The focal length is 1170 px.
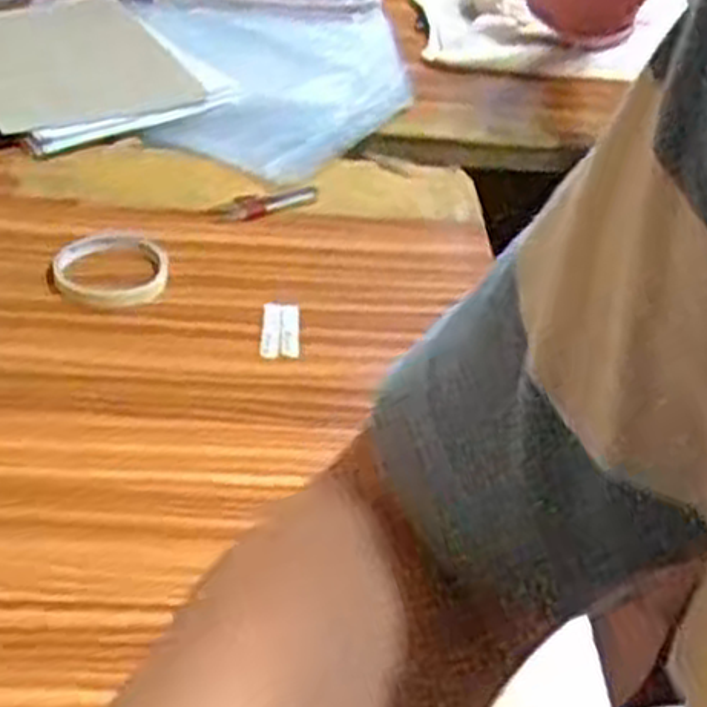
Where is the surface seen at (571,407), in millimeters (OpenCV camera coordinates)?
(55, 13, 296)

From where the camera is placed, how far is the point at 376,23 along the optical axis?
1289 mm

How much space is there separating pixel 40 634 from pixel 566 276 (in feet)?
1.41

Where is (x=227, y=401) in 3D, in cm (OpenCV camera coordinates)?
(-8.5, 3.2, 79.1)

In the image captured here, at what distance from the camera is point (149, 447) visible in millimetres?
750

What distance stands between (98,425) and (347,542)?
17.67 inches

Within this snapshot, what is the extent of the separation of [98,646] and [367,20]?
856 mm

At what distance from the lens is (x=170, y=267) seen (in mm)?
889

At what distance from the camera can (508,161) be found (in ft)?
3.67

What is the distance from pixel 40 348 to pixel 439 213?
402 millimetres

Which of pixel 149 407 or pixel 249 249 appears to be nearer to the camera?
pixel 149 407

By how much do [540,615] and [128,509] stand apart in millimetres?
401

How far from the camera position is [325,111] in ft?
3.58

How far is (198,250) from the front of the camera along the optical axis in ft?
3.00

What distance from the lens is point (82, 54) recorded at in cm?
133.9

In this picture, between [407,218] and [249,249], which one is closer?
[249,249]

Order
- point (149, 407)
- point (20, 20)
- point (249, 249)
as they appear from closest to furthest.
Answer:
point (149, 407), point (249, 249), point (20, 20)

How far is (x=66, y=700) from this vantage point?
1.971 ft

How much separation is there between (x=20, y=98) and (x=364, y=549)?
1.17 metres

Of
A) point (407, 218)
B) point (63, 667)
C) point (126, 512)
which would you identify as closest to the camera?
point (63, 667)

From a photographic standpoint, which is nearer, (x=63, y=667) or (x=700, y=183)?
(x=700, y=183)

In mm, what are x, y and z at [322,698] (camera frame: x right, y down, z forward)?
(-8, 92, 315)

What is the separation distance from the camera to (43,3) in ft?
3.88
